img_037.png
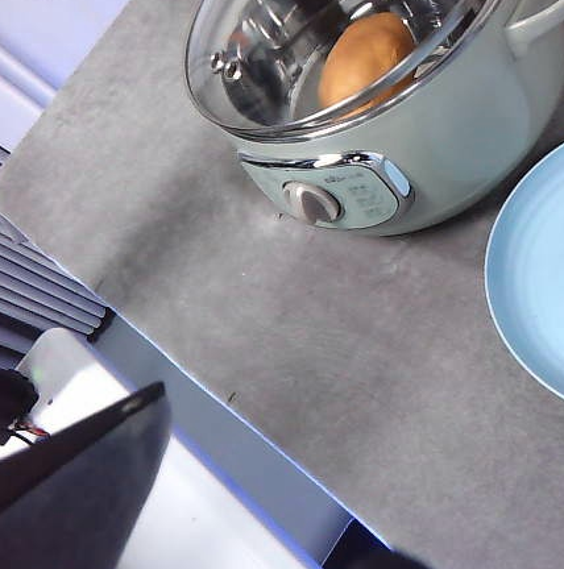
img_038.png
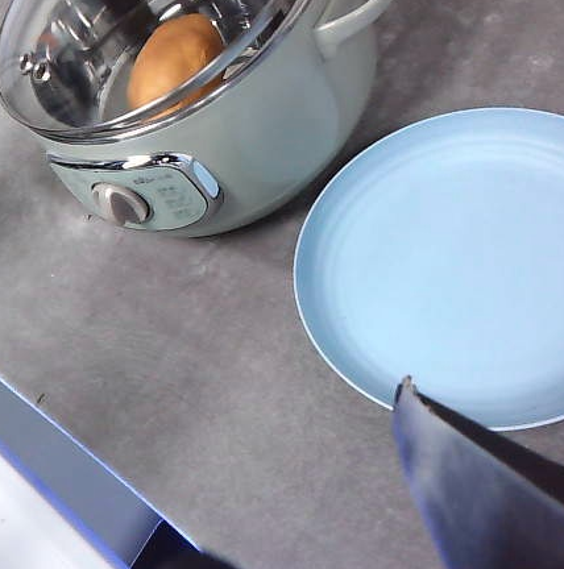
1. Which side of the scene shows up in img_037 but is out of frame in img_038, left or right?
left
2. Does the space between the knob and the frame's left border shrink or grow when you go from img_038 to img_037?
grow
